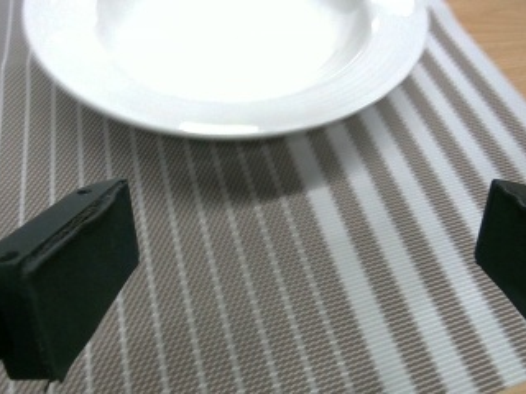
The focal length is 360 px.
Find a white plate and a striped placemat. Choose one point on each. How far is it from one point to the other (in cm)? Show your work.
White plate: at (201, 69), depth: about 20.1 cm
Striped placemat: at (309, 288), depth: about 14.9 cm
Gap across the image: about 12.4 cm
Depth gap = 20.1 - 14.9 = 5.2 cm
Distance = sqrt(gap across the image^2 + depth gap^2) = sqrt(12.4^2 + 5.2^2) = 13.4 cm
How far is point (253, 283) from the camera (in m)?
0.148
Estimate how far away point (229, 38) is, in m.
0.216
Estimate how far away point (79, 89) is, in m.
0.149
